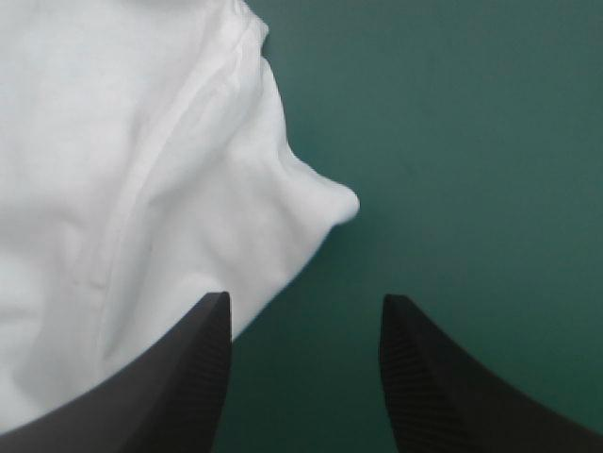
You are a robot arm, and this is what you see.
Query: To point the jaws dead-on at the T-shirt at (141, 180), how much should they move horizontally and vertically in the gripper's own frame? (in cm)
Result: left 6.5cm / up 1.6cm
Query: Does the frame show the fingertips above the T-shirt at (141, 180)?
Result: no
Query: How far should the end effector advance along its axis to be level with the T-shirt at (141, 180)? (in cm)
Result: about 7.4cm
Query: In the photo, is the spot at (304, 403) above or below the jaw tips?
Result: below
